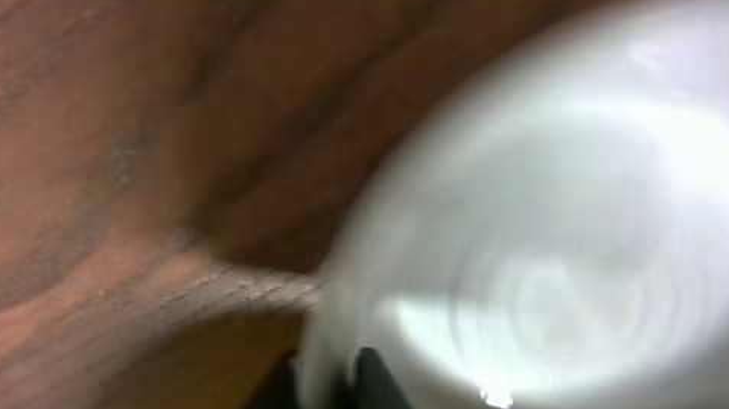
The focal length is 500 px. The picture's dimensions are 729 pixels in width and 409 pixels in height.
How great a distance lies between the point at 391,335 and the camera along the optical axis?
0.119 meters

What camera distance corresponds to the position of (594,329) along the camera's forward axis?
12.0 cm

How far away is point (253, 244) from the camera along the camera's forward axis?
0.377 ft

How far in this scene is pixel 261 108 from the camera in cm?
10.9

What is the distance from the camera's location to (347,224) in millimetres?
115

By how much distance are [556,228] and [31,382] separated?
13.6cm

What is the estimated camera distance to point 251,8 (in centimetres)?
10.5

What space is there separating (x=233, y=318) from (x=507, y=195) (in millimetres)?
71

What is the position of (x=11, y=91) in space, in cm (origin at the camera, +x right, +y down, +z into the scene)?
(-8.1, -2.6, 10.7)

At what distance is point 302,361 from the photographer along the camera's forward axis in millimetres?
121

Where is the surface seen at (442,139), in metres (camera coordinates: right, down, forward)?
(0.017, -0.014, 0.111)

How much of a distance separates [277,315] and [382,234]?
0.032m

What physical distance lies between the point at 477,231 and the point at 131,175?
81mm

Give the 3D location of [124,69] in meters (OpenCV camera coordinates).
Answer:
(-0.054, -0.030, 0.106)

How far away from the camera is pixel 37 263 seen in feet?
0.376

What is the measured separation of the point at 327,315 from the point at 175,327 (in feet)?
0.125

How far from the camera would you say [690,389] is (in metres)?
0.124

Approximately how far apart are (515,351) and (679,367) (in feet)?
0.129
